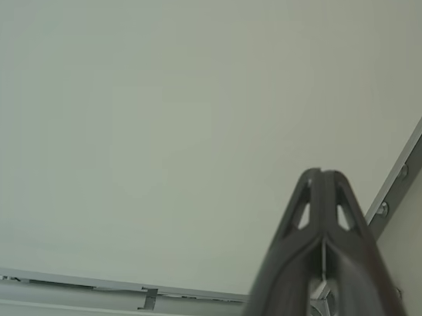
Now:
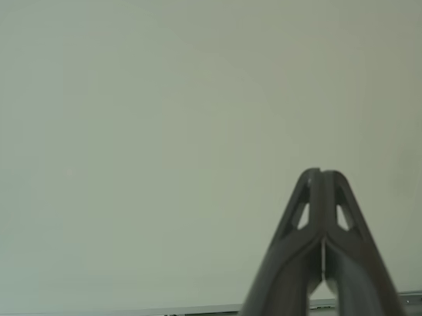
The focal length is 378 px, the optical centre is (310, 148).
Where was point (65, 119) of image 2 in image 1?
out of view
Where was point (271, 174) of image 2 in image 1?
[173, 150]
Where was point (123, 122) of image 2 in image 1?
[13, 50]
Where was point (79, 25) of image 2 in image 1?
out of view
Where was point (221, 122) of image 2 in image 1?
[132, 82]
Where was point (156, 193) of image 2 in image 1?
[33, 140]
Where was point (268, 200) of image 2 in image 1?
[162, 177]
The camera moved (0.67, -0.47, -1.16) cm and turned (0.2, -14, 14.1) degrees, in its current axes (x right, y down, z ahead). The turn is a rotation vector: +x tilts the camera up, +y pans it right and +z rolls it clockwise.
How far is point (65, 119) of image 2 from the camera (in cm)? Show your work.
Match in image 1: out of view, so can't triangulate
Estimated depth ≈ 62.3 cm
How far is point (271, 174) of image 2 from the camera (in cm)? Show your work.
Match in image 1: (173, 150)
Lens distortion: small
With the camera's turn undone = (173, 150) rotated by (-0.2, 14, -14.1) degrees = (274, 172)
Parallax in x = 274 − 271 = 3 px, too small to triangulate
Estimated depth ≈ 72.2 cm
